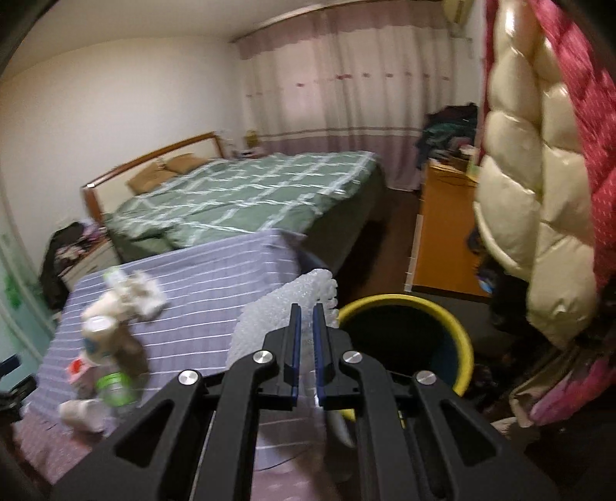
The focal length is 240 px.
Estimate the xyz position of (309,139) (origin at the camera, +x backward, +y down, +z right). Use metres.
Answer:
(-2.930, -1.519, 0.053)

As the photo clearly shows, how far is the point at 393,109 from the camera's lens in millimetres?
2238

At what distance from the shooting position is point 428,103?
2046mm

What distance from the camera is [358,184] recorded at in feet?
4.780

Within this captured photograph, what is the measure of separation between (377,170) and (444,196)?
0.960 metres

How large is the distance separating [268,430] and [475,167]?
5.462ft

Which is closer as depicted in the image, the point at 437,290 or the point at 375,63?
the point at 437,290

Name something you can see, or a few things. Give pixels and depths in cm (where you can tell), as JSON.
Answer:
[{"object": "yellow-rimmed bin", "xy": [408, 339], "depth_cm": 40.0}, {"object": "white foam net sleeve", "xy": [281, 312]}]

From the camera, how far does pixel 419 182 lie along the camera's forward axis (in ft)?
8.264

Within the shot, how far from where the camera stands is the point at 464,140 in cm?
142.4

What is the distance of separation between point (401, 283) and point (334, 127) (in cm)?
219.6

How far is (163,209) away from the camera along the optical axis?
1565 millimetres

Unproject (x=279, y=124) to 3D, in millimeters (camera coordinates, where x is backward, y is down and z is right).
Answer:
(-2984, -1808, -362)

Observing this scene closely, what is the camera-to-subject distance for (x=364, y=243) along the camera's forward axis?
190.0cm

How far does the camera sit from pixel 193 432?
0.049 metres

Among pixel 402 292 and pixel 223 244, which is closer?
pixel 223 244

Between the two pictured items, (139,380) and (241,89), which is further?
(241,89)

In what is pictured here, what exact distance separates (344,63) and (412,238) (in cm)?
223.0
